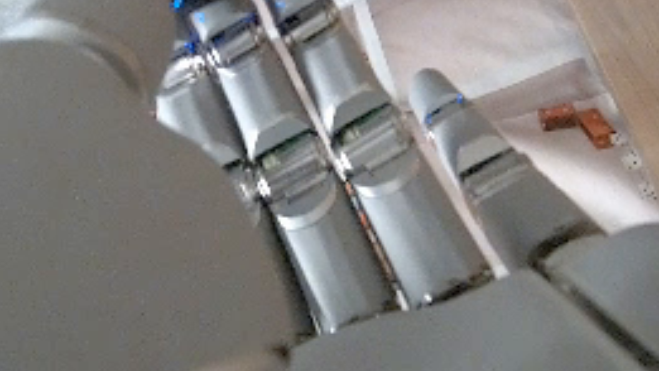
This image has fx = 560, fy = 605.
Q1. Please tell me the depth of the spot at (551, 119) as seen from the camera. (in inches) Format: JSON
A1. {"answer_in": 22.1}

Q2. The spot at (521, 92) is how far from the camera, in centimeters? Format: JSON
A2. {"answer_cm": 58.5}

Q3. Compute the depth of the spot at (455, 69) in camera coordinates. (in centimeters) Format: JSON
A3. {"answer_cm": 62.2}

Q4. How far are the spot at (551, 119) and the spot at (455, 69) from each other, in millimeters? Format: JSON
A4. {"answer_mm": 114}

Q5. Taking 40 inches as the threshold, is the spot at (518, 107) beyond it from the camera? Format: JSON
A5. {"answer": false}

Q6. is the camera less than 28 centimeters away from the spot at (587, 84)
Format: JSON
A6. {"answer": false}

